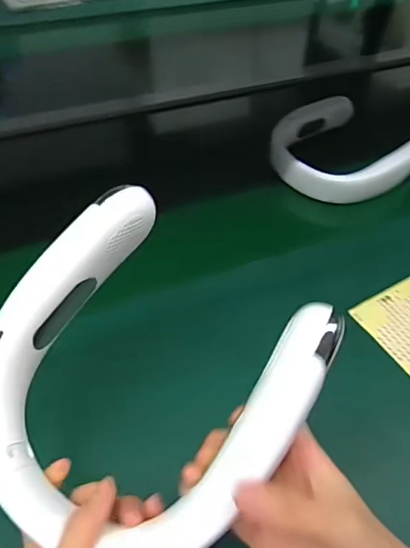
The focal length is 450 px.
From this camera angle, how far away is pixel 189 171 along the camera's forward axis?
2.008 metres

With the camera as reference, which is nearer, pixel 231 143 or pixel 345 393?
pixel 345 393

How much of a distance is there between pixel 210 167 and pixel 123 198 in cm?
172.9

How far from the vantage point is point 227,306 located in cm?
55.1

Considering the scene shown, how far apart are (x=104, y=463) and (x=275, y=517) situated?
1.170ft

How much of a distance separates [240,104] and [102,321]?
4.906 ft

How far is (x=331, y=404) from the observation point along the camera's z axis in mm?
464

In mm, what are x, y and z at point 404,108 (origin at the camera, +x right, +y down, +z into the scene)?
(663, -549, 1480)

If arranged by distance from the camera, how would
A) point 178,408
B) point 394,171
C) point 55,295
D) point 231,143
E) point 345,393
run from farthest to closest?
point 231,143 → point 394,171 → point 178,408 → point 345,393 → point 55,295

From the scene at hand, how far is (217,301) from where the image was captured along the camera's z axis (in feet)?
1.827

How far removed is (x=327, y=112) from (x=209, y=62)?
1.378 m

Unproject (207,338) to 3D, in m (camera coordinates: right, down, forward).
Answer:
(0.003, 0.077, 0.555)

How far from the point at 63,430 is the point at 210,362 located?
7.32 inches

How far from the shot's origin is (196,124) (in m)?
1.905

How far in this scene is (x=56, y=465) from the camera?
30.6 cm

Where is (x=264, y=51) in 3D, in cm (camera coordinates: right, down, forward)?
(23.9, -89.6, 180.1)

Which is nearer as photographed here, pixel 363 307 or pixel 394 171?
pixel 363 307

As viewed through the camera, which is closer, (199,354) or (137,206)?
(137,206)

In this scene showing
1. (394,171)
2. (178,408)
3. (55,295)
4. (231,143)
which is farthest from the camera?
(231,143)

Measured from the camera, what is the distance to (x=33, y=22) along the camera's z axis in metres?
1.099

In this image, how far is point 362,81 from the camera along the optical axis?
4.946 ft

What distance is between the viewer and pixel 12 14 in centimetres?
108.8

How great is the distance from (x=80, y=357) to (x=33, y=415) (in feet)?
0.262
